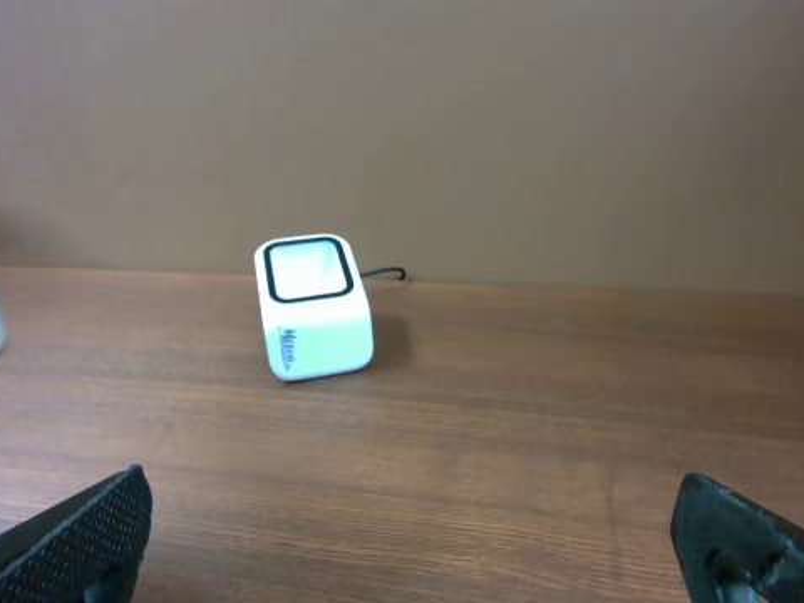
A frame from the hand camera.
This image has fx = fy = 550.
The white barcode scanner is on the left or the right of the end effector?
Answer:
Left!
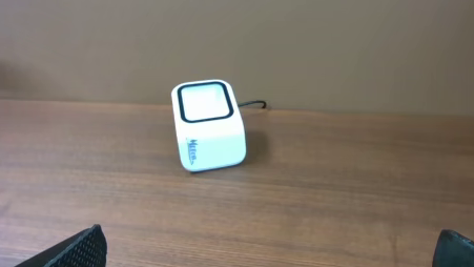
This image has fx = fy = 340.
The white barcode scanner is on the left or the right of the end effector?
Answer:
Left!
